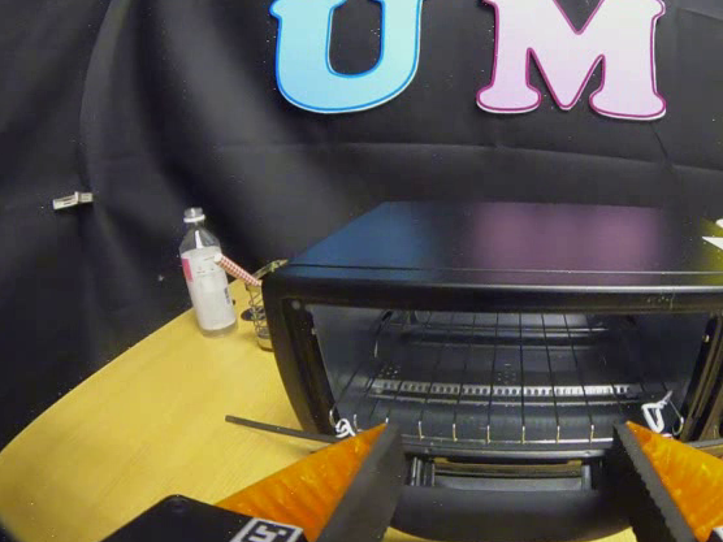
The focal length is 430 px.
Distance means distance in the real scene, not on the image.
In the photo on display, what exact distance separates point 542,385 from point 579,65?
0.655 m

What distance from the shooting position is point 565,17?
23.13 inches

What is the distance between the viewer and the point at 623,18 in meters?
0.555

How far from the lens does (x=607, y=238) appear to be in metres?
0.255

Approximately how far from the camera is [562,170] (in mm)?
688

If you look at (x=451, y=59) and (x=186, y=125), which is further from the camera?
(x=186, y=125)

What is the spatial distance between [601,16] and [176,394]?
96.4cm

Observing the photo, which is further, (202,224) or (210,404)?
(202,224)

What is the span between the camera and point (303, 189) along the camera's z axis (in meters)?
0.804

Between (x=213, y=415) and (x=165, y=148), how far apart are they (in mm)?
674

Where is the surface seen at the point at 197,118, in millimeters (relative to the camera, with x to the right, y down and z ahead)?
(-370, -344, 794)

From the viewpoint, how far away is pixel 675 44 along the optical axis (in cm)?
54.2

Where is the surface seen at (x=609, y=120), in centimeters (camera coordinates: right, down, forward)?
(43.0, -32.5, 63.4)

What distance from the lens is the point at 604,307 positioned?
7.21 inches

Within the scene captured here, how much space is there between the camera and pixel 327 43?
0.702 metres

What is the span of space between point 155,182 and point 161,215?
8.2 centimetres

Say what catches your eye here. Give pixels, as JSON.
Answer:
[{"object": "wooden table", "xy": [91, 429]}]
